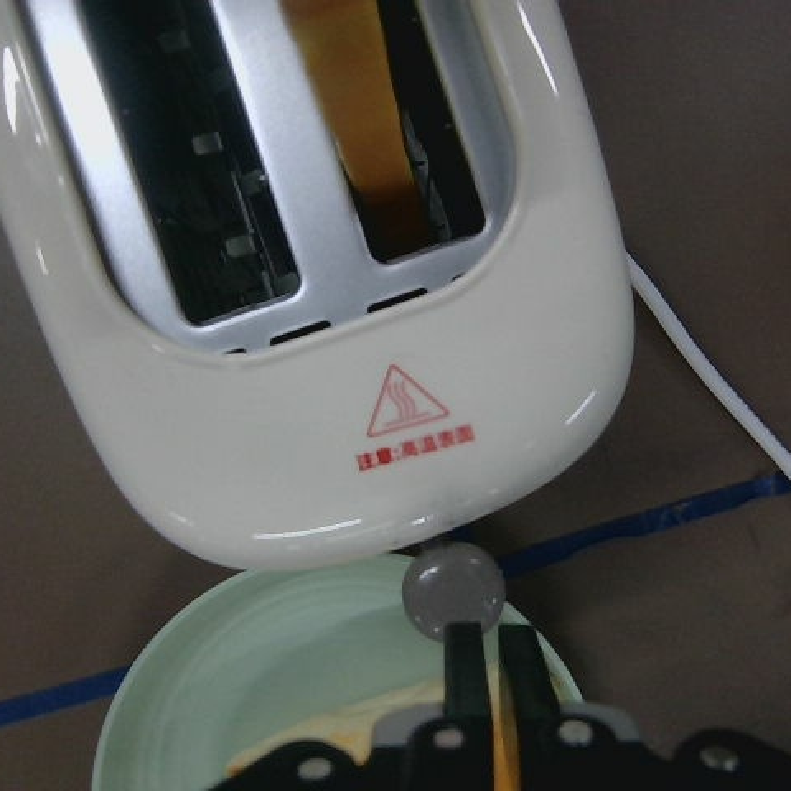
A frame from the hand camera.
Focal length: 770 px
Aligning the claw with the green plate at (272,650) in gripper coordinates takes 8 cm to the left and 6 cm down.
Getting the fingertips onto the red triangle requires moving 2 cm to the left, 6 cm up and 1 cm forward.
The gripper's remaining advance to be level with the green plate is 14 cm.
